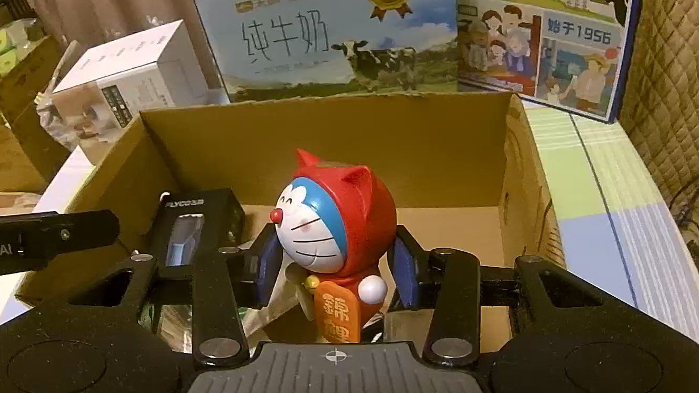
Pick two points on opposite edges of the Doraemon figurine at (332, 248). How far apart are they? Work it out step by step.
Physical size: about 3.3 cm
Endpoints: (279, 240), (381, 256)
Apparent size = sqrt((381 - 279)^2 + (256 - 240)^2) = 103 px
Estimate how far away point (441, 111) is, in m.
0.287
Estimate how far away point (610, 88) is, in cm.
36.9
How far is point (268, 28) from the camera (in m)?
0.401
